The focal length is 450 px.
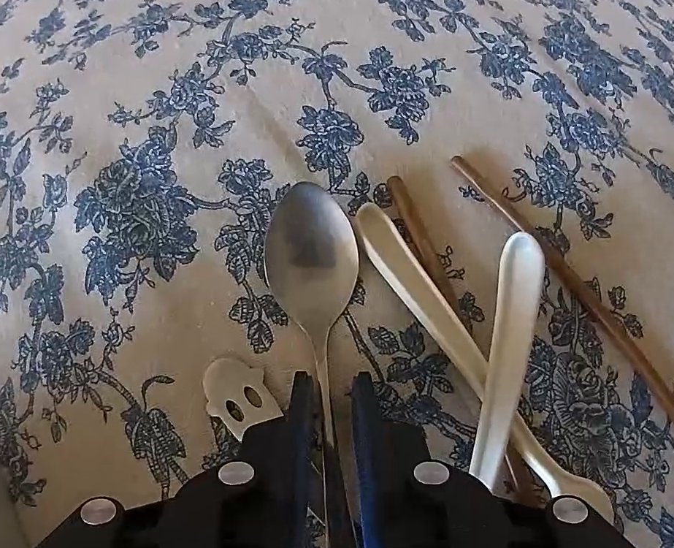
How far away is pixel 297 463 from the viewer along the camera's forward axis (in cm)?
8.2

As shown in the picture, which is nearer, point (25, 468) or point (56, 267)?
point (25, 468)

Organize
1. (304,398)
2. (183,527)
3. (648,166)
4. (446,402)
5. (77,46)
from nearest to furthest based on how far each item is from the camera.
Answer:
(183,527) → (304,398) → (446,402) → (648,166) → (77,46)

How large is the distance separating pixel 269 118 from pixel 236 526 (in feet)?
0.48

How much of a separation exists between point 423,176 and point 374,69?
0.06 meters

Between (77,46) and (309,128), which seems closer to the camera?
(309,128)

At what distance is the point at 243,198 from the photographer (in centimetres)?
15.4

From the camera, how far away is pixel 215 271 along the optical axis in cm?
14.4

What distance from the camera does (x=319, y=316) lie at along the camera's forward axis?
13.7 cm

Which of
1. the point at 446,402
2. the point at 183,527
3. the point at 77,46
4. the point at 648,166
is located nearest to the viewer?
the point at 183,527

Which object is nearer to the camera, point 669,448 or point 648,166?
point 669,448

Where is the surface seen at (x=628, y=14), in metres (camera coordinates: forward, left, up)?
(0.215, -0.194, 0.173)

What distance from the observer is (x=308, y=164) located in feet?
0.53

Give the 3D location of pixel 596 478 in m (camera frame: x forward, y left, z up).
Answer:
(0.117, -0.084, -0.066)

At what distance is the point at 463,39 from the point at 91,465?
0.23 metres

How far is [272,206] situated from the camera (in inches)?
6.02

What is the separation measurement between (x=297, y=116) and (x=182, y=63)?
0.07 meters

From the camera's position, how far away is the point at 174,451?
121 mm

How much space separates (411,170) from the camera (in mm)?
159

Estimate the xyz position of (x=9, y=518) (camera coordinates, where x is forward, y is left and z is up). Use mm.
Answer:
(104, 110, -82)

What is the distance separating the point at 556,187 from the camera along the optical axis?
0.517 feet

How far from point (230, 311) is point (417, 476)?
0.08 m

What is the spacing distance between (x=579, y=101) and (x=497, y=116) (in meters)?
0.05
